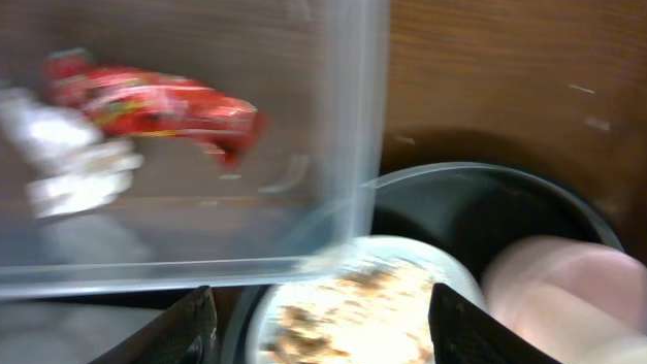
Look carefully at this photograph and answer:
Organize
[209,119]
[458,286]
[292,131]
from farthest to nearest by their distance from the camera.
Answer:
[458,286], [292,131], [209,119]

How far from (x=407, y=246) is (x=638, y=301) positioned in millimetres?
178

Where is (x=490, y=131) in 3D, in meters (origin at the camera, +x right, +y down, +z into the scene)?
(0.131, -0.040, 0.261)

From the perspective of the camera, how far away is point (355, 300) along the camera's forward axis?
256mm

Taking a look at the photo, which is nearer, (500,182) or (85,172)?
(85,172)

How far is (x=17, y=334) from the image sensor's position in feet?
0.817

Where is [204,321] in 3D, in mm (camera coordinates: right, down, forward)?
(-32, 37, 88)

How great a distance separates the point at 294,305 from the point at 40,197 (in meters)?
0.196

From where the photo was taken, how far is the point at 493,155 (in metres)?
0.266

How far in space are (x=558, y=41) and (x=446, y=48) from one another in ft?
0.296

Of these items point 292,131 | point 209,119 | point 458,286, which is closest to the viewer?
point 209,119

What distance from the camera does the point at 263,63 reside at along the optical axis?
0.230 m

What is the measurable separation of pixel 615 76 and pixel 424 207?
18.5 centimetres

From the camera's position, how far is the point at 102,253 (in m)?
0.245

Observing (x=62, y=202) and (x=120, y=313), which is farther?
(x=120, y=313)

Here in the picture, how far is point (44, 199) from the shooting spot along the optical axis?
9.09 inches

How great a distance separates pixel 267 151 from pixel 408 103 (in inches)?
4.30

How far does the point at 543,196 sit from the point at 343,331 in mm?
192

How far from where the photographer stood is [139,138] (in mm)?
231

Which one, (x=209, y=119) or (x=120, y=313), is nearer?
(x=209, y=119)

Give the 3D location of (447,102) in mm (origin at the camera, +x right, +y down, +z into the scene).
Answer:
(93, -60, 252)

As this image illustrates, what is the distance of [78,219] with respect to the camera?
0.778ft

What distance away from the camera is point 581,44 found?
10.02 inches
